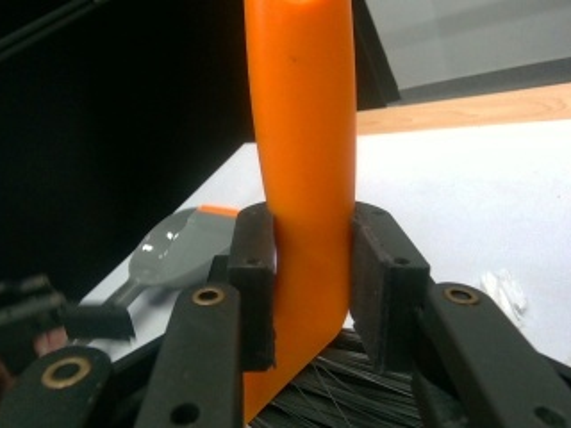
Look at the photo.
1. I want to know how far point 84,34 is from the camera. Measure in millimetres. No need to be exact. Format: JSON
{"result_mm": 953}
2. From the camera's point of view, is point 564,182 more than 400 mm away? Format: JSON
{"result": false}
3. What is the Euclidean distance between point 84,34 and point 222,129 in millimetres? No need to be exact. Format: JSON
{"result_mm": 438}
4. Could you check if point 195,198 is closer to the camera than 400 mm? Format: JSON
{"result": false}
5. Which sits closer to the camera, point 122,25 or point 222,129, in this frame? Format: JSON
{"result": "point 122,25"}
